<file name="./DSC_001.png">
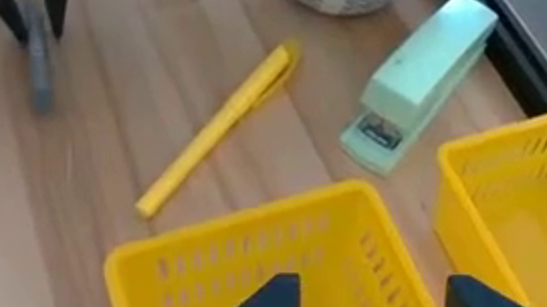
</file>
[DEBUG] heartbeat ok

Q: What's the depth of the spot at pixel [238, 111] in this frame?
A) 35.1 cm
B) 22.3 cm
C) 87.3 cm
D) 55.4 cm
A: A
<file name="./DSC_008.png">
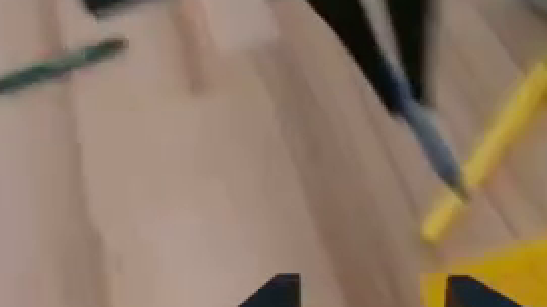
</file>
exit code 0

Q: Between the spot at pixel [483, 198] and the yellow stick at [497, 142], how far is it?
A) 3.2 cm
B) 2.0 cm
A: A
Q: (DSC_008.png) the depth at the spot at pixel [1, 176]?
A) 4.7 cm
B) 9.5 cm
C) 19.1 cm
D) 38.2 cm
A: D
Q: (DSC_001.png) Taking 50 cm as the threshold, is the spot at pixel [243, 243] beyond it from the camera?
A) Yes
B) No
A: B
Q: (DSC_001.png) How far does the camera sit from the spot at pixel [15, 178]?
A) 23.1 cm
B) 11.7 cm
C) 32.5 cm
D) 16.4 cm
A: C
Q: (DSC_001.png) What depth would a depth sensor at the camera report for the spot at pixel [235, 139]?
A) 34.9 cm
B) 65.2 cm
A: A
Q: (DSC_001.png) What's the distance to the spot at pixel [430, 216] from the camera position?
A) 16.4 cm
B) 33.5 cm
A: B
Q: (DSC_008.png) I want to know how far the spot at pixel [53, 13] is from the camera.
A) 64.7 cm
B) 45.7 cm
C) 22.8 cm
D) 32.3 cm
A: B
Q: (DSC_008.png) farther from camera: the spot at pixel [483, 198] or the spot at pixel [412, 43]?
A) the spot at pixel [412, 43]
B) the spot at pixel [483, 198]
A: B
